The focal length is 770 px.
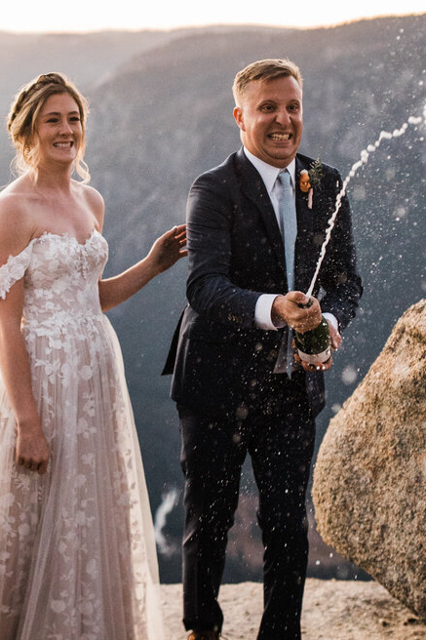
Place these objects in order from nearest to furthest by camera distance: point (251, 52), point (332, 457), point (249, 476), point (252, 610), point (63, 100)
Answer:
point (63, 100), point (332, 457), point (252, 610), point (249, 476), point (251, 52)

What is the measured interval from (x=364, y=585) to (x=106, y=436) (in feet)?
6.62

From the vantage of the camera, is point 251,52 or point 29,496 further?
point 251,52

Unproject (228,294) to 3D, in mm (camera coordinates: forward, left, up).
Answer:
(2436, -49, 84)

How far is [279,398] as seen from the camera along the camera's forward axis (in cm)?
266

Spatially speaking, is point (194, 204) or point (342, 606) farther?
point (342, 606)

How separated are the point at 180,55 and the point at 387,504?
1991 cm

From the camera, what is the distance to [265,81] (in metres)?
2.48

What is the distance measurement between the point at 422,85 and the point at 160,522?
9.98 metres

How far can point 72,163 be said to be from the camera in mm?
2682

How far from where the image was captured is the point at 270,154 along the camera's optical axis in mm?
2573

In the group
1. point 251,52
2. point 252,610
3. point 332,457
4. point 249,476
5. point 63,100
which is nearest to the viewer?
point 63,100

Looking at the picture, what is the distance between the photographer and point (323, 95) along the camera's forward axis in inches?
420

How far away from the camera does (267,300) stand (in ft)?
7.88

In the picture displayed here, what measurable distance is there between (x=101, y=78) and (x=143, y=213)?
8.00m

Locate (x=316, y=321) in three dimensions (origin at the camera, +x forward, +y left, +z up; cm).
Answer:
(233, -31, 0)

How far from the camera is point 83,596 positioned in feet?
8.57

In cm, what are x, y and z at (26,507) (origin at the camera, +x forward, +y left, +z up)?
(259, 62, -62)

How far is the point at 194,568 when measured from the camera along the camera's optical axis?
2.85m

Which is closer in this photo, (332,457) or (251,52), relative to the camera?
(332,457)

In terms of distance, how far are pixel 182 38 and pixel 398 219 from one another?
1695cm

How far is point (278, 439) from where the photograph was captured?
2.68m

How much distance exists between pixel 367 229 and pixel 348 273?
88.0 inches
